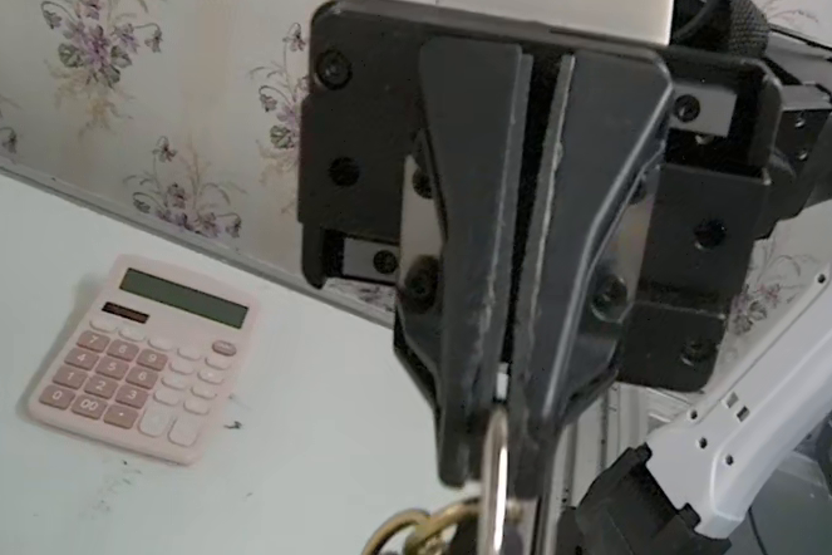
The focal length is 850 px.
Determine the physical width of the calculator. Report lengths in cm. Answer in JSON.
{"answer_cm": 12.0}
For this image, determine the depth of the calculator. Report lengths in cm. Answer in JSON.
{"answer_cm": 61.0}
